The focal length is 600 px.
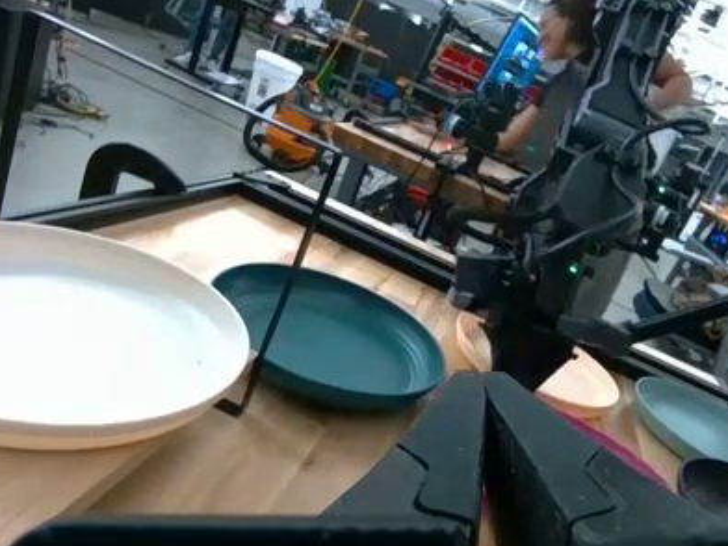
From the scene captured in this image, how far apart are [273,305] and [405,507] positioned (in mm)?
482

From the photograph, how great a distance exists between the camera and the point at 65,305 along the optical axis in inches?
14.20

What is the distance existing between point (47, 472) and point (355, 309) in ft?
1.142

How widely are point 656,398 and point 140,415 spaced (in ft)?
1.948

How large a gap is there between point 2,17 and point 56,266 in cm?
339.3

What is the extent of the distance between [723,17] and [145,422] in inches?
205.99

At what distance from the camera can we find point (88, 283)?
39.0cm

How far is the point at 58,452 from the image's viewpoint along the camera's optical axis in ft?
0.855

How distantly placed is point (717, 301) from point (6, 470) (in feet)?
2.338

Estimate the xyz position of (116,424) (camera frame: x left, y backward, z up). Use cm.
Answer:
(10.4, -26.4, -6.4)

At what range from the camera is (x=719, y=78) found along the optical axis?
428.2cm

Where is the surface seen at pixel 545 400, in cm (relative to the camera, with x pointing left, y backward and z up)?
(-17.1, -54.9, -12.0)

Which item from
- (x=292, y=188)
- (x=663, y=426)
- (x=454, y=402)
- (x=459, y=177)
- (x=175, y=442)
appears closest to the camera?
(x=454, y=402)

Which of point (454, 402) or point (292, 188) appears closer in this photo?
point (454, 402)

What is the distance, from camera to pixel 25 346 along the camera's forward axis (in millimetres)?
316

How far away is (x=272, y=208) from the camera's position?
31.91 inches

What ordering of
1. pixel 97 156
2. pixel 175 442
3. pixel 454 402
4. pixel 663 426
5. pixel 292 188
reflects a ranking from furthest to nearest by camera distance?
pixel 292 188
pixel 97 156
pixel 663 426
pixel 175 442
pixel 454 402

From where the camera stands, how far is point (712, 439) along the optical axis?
623 millimetres

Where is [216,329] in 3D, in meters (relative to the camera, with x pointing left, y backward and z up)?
(0.087, -0.372, -0.034)

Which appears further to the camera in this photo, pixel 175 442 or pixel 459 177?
pixel 459 177

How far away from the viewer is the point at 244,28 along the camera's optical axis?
5182 millimetres

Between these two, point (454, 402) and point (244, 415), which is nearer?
point (454, 402)

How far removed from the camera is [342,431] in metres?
0.415
